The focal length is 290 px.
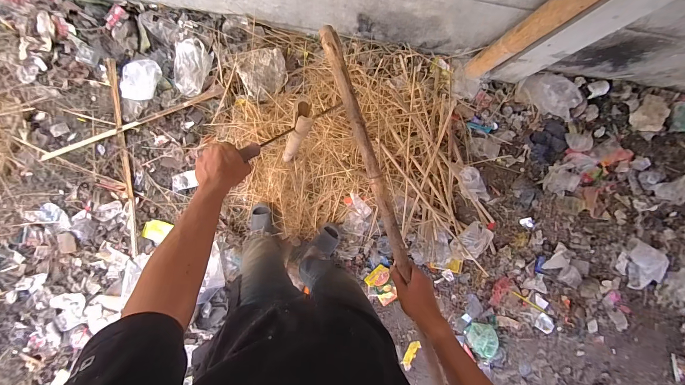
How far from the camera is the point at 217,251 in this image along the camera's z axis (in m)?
1.380

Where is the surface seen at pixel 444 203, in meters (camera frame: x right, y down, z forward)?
(0.519, 0.056, 1.476)

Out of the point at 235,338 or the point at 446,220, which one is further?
the point at 446,220

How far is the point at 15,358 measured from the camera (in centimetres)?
126.8

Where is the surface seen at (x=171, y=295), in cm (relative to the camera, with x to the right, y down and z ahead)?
(-22.7, 13.6, 38.3)

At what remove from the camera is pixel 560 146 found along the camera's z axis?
153.3cm

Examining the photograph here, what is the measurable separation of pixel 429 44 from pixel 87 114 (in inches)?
63.60

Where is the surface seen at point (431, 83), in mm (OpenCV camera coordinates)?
(446, -545, 1449)

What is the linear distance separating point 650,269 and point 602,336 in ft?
1.408

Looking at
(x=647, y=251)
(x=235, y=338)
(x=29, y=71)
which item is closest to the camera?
(x=235, y=338)

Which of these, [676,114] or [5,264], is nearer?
[5,264]

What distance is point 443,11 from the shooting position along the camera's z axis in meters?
1.144

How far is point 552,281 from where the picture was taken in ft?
4.963

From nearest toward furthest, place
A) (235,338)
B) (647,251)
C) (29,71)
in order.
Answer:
(235,338) → (29,71) → (647,251)

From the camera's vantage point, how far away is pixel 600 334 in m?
1.536

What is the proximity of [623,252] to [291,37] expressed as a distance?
2.038m

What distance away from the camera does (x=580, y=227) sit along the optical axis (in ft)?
5.046

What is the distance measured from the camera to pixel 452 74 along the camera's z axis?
1.490 meters

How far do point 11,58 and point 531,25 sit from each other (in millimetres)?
2133

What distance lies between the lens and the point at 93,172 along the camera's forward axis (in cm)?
132.3

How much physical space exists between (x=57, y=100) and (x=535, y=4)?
78.21 inches

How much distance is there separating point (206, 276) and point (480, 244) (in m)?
1.341
